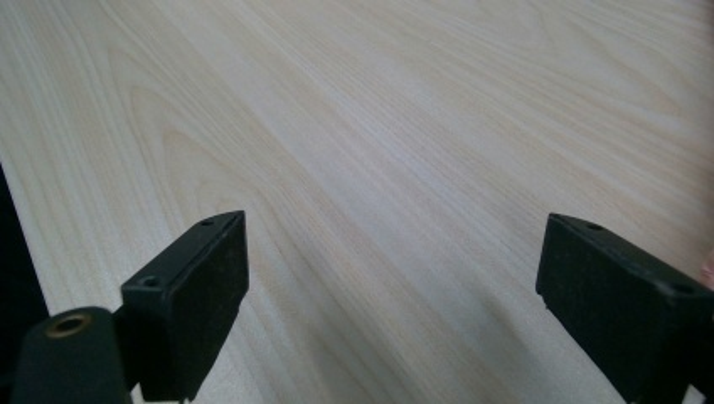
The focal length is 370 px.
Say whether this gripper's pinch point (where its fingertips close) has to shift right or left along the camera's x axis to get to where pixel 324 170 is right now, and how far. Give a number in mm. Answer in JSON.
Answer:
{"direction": "left", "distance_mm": 22}

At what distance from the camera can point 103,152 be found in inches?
6.59

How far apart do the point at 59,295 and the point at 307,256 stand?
0.308 ft

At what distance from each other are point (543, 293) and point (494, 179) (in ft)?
0.20

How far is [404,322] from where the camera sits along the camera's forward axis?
120 millimetres

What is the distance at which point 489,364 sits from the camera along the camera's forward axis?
0.11 m

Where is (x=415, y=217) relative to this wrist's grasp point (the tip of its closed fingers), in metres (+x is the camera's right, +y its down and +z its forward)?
(0.013, 0.000, 0.025)

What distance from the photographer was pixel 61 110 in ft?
0.60

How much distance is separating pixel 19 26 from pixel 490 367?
12.39 inches

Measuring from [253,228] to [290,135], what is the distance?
46mm

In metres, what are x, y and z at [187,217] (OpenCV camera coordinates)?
(-0.068, 0.007, 0.146)

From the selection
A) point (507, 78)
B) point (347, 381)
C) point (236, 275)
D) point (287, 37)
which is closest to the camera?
point (236, 275)

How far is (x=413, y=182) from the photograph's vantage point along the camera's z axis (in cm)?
14.5

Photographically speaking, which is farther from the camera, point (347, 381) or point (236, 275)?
point (347, 381)

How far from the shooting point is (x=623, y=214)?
131 mm

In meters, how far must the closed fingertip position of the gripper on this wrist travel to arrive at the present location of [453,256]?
0.03

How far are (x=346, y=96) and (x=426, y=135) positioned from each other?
0.04 metres

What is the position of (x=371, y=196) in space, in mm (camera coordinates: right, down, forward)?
(6, -2, 144)

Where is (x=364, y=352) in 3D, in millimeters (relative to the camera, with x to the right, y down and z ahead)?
(3, 48, 116)

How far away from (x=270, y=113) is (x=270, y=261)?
0.239 ft

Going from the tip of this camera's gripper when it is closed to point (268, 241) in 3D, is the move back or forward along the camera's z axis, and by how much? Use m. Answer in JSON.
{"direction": "forward", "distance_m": 0.026}

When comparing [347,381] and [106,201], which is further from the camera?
[106,201]

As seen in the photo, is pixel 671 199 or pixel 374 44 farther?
pixel 374 44

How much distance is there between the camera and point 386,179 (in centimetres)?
14.7

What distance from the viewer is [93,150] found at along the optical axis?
0.17 metres

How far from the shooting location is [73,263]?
0.463 feet

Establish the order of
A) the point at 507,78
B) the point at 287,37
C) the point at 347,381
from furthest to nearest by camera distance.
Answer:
the point at 287,37 > the point at 507,78 > the point at 347,381
